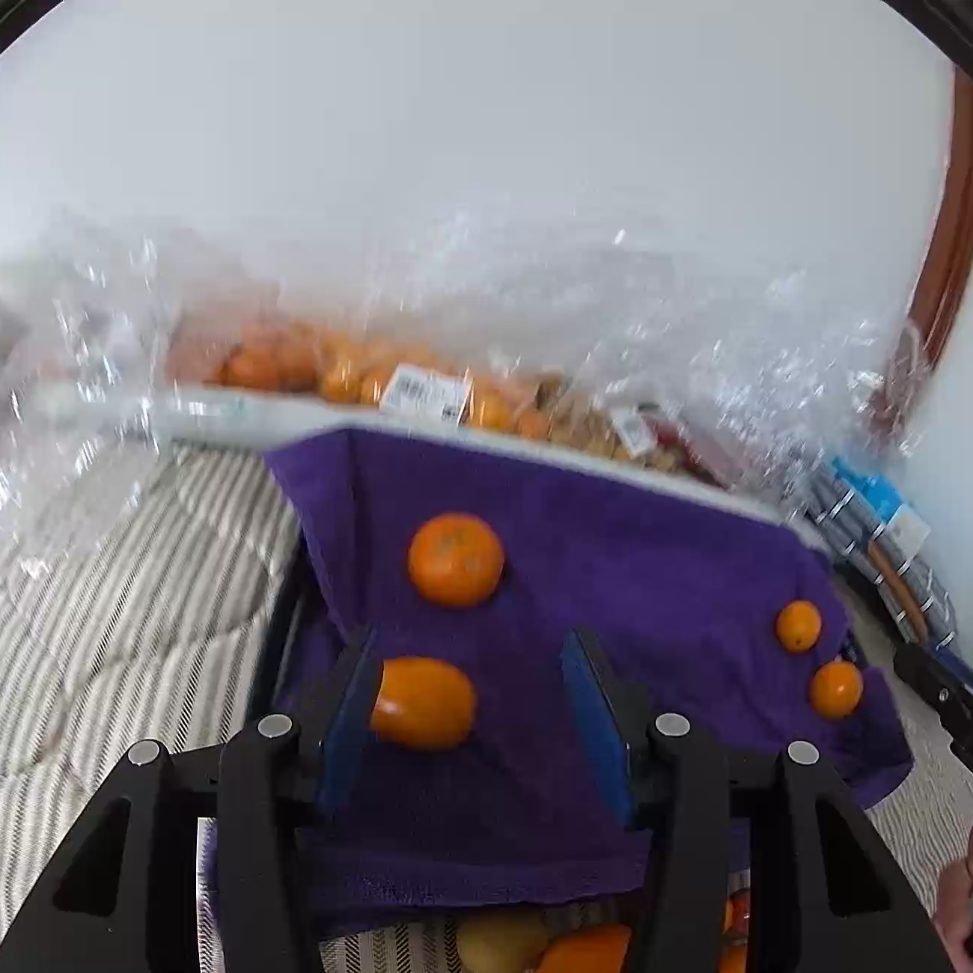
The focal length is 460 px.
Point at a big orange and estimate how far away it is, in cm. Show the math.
Position in the image: (457, 559)
Edges: (407, 560), (503, 560)
Span in pixels = 503 − 407 = 96 px
Actual span ≈ 4.1 cm
Distance from the camera = focal length × actual span / span in pixels = 460 × 4.1 / 96 = 19.6 cm
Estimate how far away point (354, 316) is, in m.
0.32
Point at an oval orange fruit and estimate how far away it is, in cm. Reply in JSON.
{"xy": [424, 707], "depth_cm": 13.7}
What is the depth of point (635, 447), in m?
0.32
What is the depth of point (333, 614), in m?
0.16
